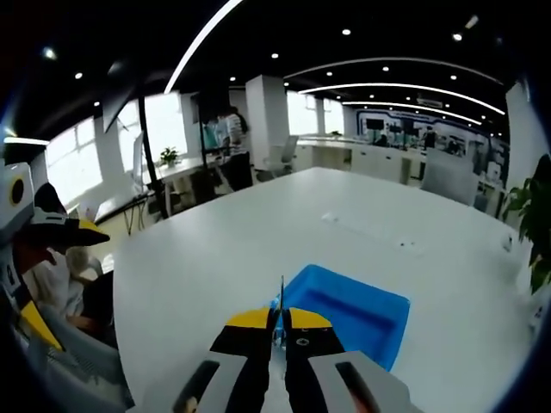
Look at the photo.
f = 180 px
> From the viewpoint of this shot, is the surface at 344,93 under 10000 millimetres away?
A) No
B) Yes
B
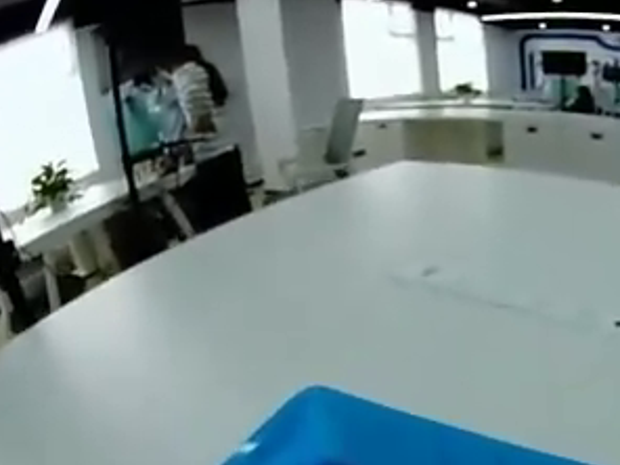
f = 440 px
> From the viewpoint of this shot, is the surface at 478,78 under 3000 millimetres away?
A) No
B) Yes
A
